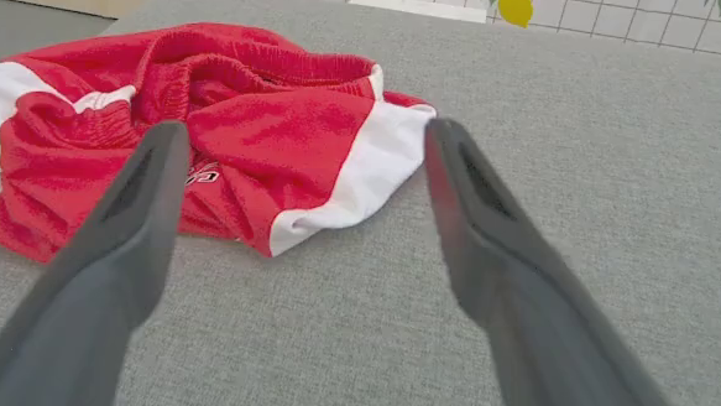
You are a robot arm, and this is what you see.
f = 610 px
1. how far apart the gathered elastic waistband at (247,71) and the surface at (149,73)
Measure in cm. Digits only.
5.2
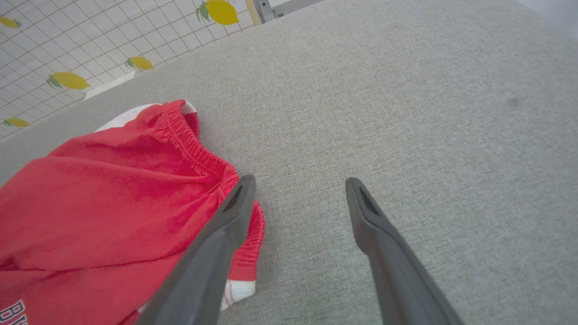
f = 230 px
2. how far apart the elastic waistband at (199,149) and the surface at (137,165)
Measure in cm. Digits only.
6.5
